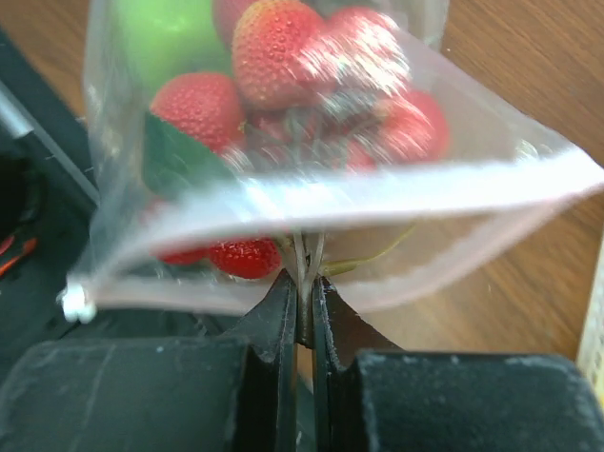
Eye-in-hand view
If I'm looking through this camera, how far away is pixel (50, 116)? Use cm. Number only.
27.0
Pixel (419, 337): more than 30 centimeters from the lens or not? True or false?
False.
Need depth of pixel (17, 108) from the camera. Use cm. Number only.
27.0
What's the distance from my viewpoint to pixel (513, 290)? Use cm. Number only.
24.5
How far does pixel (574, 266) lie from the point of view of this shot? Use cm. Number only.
24.7
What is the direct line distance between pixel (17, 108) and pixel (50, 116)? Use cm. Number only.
2.4
